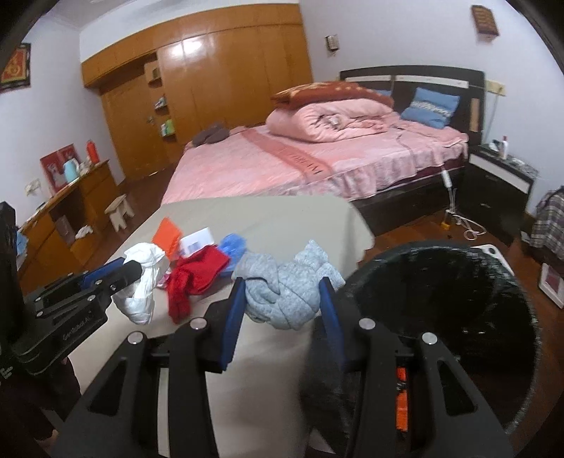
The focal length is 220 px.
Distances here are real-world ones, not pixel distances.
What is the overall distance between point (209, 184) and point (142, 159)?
10.779 feet

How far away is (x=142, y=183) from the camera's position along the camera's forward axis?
3005mm

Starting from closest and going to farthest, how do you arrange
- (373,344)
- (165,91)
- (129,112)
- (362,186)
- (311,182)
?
(373,344), (311,182), (362,186), (165,91), (129,112)

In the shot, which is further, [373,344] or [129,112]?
[129,112]

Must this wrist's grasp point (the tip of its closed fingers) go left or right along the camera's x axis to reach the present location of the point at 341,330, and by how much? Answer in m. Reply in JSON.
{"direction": "right", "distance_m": 0.022}

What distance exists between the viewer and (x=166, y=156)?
3203mm

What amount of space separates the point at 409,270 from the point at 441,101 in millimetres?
1598

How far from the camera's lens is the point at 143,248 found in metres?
0.175

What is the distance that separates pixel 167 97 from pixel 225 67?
94.6 cm

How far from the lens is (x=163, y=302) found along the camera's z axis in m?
0.306

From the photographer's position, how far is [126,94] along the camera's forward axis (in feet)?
7.687

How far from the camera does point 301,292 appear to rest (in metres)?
0.117

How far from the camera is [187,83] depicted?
2344mm

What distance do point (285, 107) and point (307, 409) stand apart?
130.8 centimetres

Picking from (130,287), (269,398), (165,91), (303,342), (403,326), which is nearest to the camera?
(130,287)

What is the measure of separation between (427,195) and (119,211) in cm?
256.3

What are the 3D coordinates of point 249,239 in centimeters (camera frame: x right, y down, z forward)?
(-6.4, 1.6, 41.3)

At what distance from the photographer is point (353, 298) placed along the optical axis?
241 millimetres

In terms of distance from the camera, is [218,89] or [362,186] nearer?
[362,186]

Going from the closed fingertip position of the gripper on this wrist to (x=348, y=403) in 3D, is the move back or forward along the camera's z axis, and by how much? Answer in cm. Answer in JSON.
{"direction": "forward", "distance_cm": 2.1}

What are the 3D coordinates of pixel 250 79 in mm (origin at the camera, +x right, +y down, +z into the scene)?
(-489, -2262, 2621)

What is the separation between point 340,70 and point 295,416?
10.336 ft

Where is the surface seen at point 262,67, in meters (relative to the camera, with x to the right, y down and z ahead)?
(-0.313, -2.462, 2.558)

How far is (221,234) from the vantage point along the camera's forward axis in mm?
441

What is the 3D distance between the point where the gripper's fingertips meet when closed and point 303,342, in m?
0.141

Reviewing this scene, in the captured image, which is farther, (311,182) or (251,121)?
(251,121)

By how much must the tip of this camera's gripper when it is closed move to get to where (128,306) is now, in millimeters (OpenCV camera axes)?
(-135, 29, 13)
